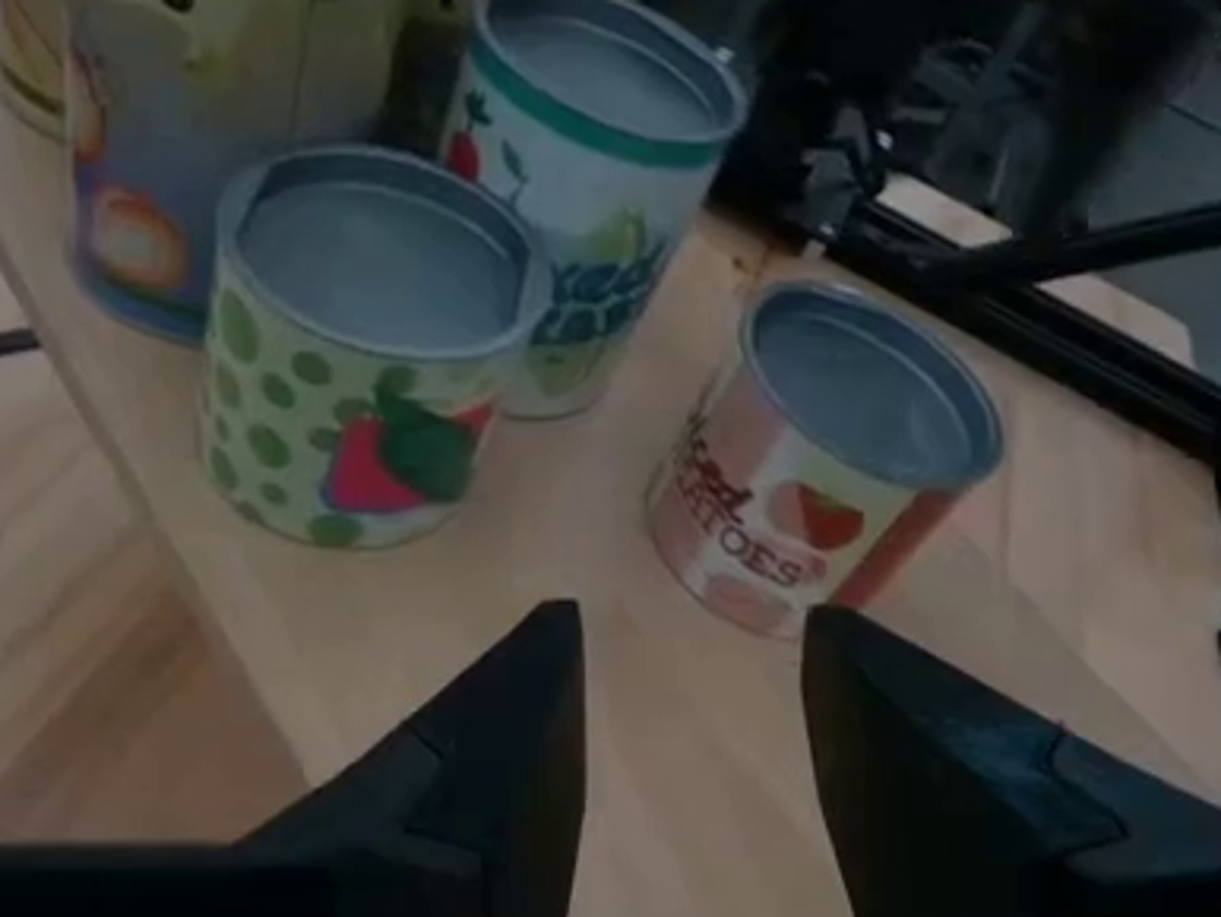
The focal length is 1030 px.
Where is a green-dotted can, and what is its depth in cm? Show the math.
Pixel: (378, 267)
Edge pixels: (354, 545), (394, 152)
Size in pixels = sqrt((394 - 354)^2 + (545 - 152)^2) = 395 px
Real size ≈ 8.3 cm
Depth = focal length * real size / size in pixels = 1030 * 8.3 / 395 = 21.6 cm
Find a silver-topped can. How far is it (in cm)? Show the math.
Pixel: (596, 112)
Edge pixels: (445, 143), (669, 255)
Size in pixels = sqrt((669 - 445)^2 + (255 - 143)^2) = 250 px
Real size ≈ 5.4 cm
Depth = focal length * real size / size in pixels = 1030 * 5.4 / 250 = 22.2 cm
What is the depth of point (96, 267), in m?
0.226
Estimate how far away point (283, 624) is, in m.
0.201
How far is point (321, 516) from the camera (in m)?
0.208
